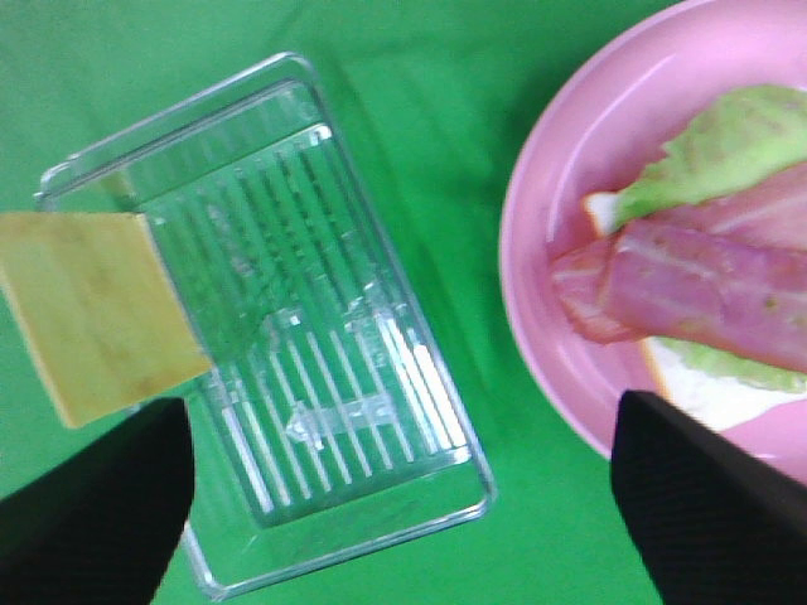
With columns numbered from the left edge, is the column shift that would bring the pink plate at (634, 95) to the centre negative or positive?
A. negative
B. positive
A
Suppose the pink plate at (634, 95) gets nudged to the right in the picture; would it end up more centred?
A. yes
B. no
B
